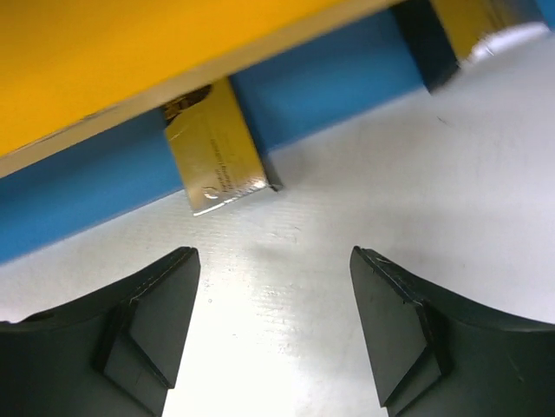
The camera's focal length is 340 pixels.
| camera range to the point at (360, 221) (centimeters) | 23 |
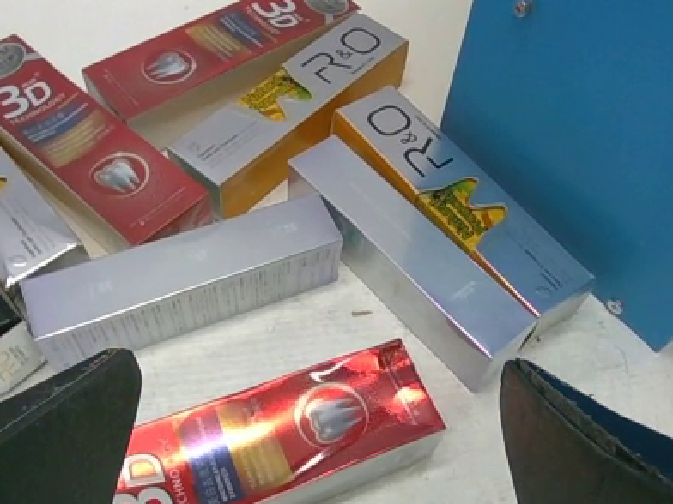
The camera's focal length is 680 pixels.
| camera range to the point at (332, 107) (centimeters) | 45 |
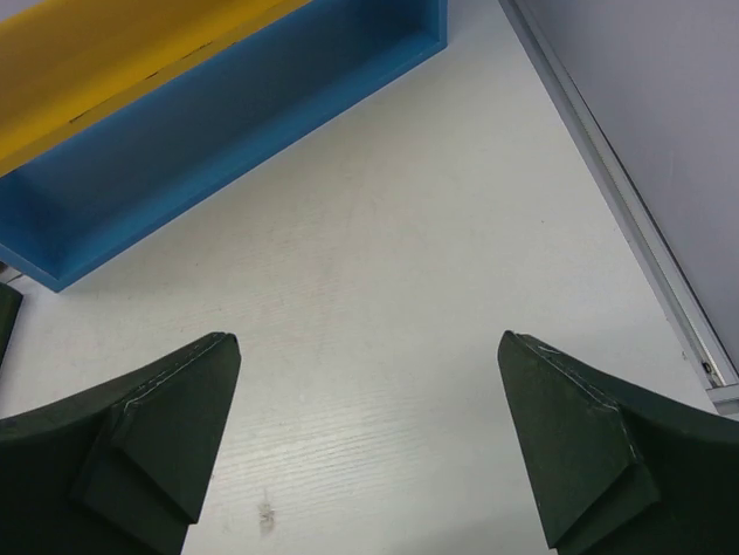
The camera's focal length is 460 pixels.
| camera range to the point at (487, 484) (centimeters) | 32 |
